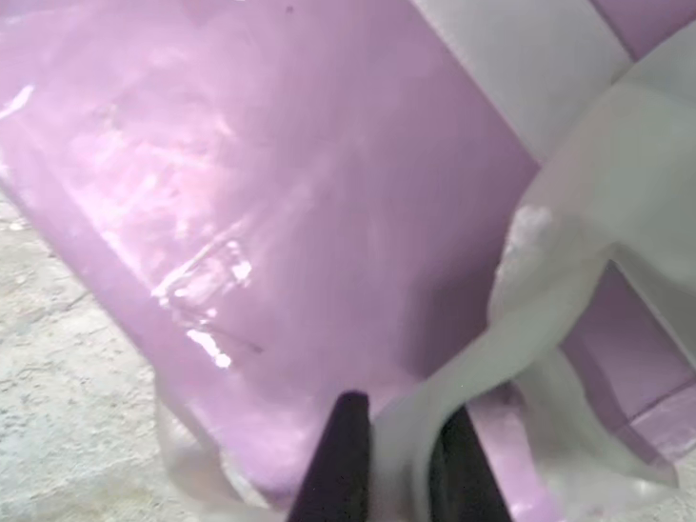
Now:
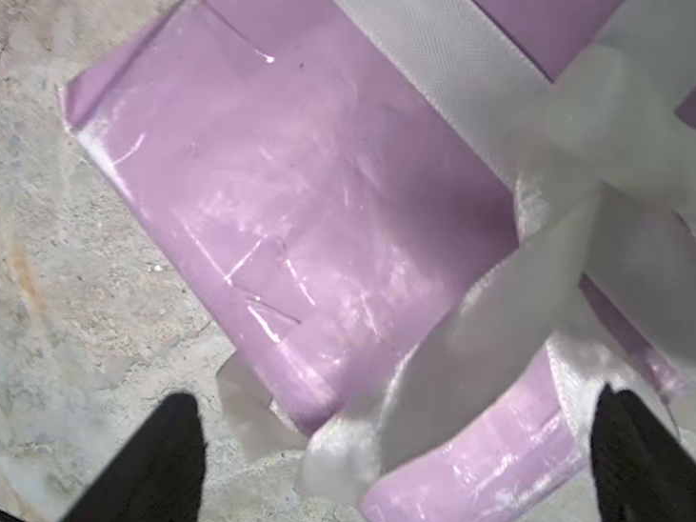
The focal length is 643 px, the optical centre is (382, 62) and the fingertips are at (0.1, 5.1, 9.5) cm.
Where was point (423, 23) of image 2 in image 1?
out of view
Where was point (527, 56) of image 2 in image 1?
[610, 26]
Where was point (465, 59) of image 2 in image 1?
[524, 21]
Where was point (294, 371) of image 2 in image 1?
[248, 410]
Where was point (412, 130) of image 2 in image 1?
[438, 105]
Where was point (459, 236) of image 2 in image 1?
[487, 248]
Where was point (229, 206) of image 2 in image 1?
[166, 197]
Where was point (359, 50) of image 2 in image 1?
out of view
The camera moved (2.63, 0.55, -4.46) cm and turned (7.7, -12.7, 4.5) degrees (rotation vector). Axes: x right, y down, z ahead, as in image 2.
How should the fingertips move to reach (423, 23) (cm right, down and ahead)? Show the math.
Same point in image 1: out of view, so can't triangulate
Estimated depth ≈ 13.9 cm
Right of the camera = (x - centre x) * depth / focal length = (423 - 382) * 13.9 / 643 = 0.9 cm
Down from the camera = (y - centre y) * depth / focal length = (23 - 62) * 13.9 / 643 = -0.8 cm
Offset = (right, down, depth) - fingertips = (0.9, -0.8, 13.9) - (0.1, 5.1, 9.5) = (0.8, -5.9, 4.4) cm
Is that point where the fingertips would close? no
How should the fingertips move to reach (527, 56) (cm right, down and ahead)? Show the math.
Same point in image 1: (610, 26)
Lens distortion: small
Without the rotation = (610, 26) rotated by (-7.7, 12.7, -4.5) degrees = (787, 88)
Disparity in x = 787 - 527 = 260 px
Pixels from centre = 787 - 382 = 405 px
Depth = (focal length * move right - pixels from centre * move ahead) / disparity = (643 * 2.63 - 405 * (-4.46)) / 260 = (1691.09 - (-1806.3)) / 260 = 3497.39 / 260 = 13.5 cm
Right of the camera = (x - centre x) * depth / focal length = (527 - 382) * 13.5 / 643 = 3.0 cm
Down from the camera = (y - centre y) * depth / focal length = (56 - 62) * 13.5 / 643 = -0.1 cm
Offset = (right, down, depth) - fingertips = (3.0, -0.1, 13.5) - (0.1, 5.1, 9.5) = (2.9, -5.2, 4.0) cm
Is that point where the fingertips would close? no
